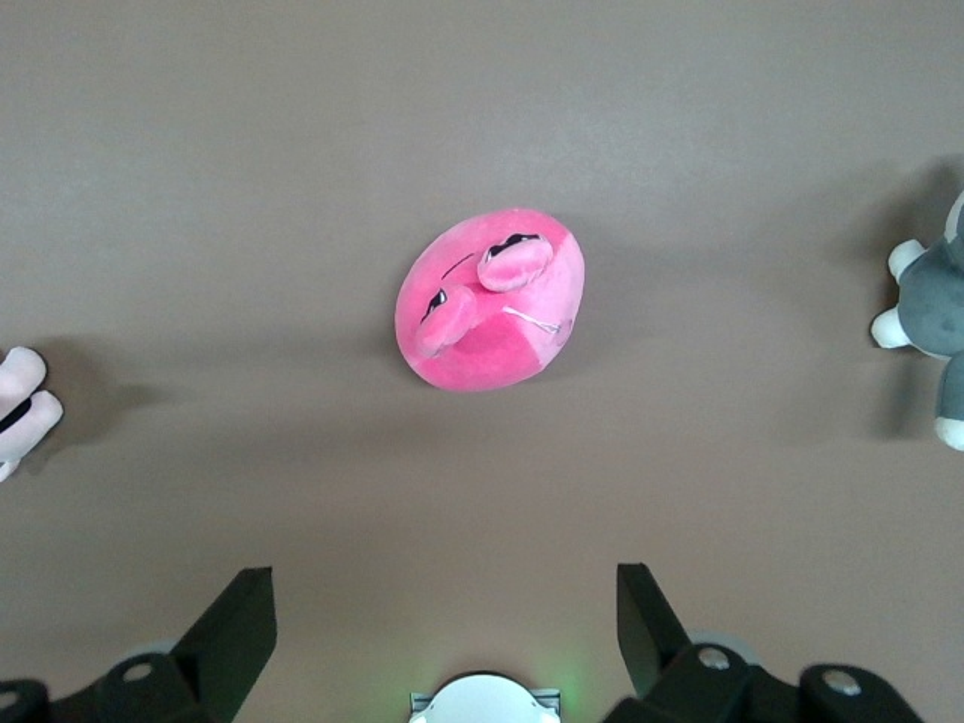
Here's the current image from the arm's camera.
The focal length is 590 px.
What vertical jog, in the gripper's frame, puts the fingertips in line with the pink toy? (Unit: mm)
73 mm up
left or right of the gripper, the pink toy?
right
How far forward is the pink toy, measured from the fingertips along where the gripper points? (Unit: mm)
about 307 mm
